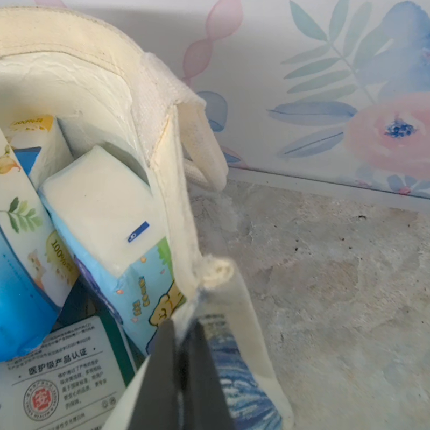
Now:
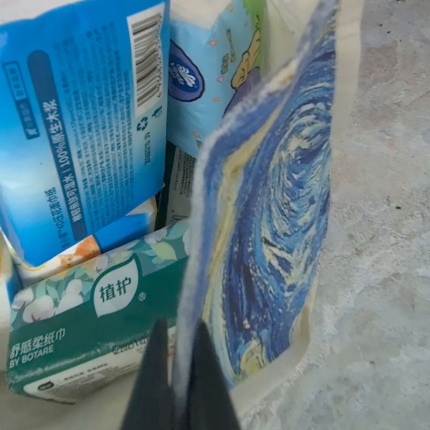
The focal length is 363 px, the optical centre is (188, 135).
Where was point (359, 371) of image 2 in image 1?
out of view
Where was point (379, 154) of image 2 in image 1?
[336, 386]
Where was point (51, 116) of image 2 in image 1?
moved
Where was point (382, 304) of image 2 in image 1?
out of view
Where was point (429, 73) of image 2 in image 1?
[390, 298]
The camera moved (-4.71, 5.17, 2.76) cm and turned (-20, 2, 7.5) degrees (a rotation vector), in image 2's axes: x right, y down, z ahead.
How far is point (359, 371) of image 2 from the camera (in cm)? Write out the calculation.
Match in image 1: out of view, so can't triangulate
Estimated depth ≈ 30.7 cm
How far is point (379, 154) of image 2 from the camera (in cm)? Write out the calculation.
Match in image 1: (336, 386)
Lens distortion: small, but non-square pixels can throw off triangulation
Estimated depth ≈ 35.5 cm
